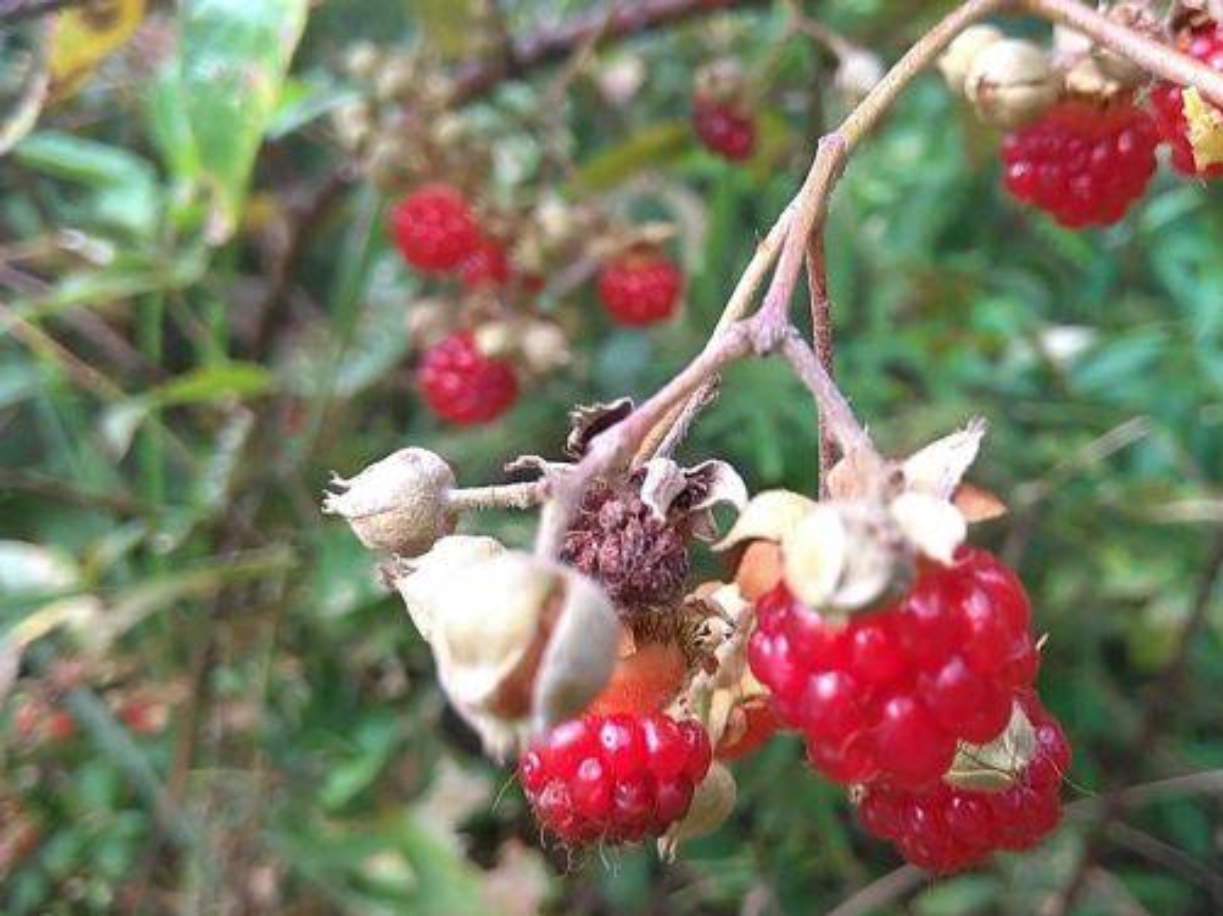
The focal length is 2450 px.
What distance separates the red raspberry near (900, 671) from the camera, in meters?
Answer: ~0.120 meters
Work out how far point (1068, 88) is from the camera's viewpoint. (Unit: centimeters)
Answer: ~16.4 centimeters
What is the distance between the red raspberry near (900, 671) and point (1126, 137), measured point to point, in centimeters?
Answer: ~6.0 centimeters
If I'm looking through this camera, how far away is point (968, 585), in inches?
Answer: ~4.7 inches
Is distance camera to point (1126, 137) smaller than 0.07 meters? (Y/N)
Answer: N
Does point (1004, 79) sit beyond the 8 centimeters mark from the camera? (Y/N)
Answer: Y
